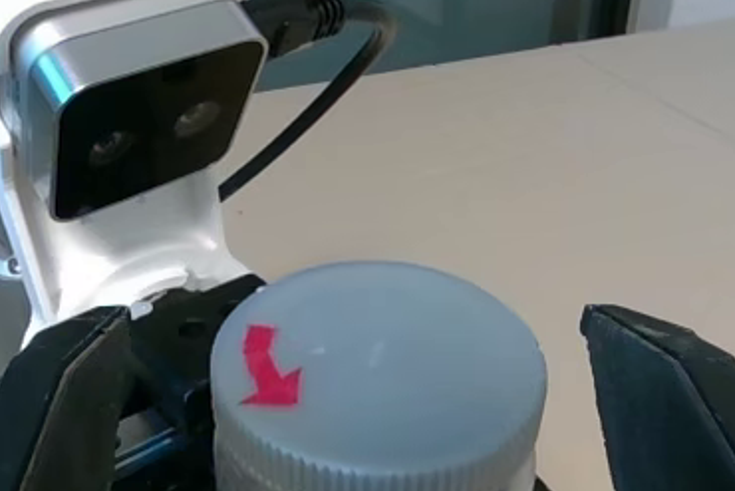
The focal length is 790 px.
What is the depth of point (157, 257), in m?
0.201
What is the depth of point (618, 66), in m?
0.723
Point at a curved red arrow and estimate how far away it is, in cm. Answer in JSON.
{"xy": [277, 388], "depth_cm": 12.2}
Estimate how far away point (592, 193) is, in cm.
52.1
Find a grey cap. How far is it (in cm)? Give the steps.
Location: (378, 386)
Edges: (213, 391), (545, 391)
Apparent size = 545 - 213 = 332 px
Real size ~ 5.1 cm
Distance = focal length * real size / apparent size = 790 * 5.1 / 332 = 12.1 cm
